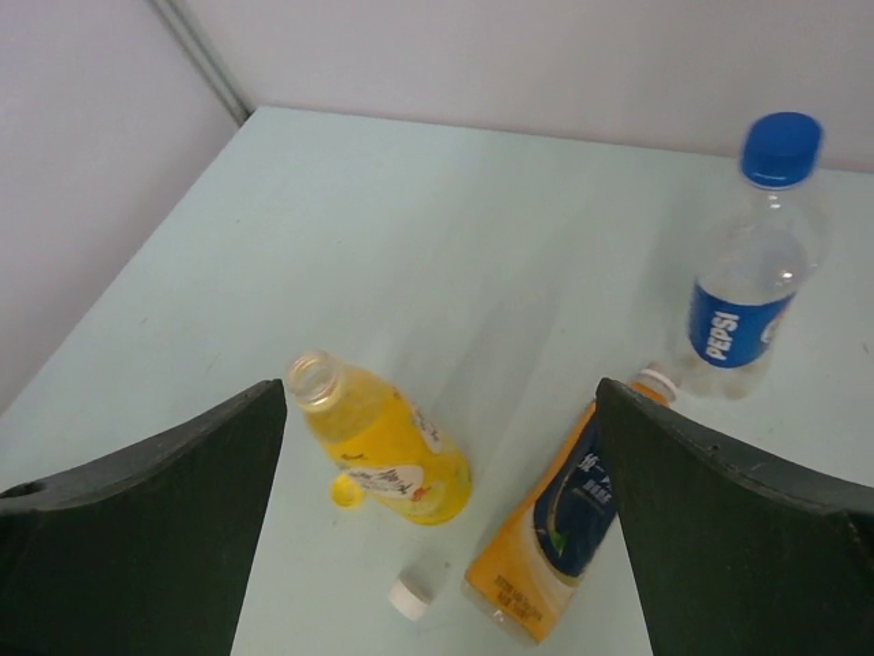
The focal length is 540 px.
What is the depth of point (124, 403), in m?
0.59
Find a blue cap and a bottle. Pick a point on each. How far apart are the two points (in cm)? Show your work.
Blue cap: pixel (781, 149), depth ≈ 23.1 cm
Bottle: pixel (369, 429), depth ≈ 28.7 cm
Offset across the image ≈ 22.9 cm
Depth offset = 28.7 − 23.1 = 5.6 cm
Straight-line distance = √(offset across the image² + depth offset²) = √(22.9² + 5.6²) = 23.6 cm
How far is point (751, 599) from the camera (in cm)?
7.4
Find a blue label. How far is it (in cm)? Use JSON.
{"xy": [729, 334], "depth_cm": 32.1}
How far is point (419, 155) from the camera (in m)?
0.66
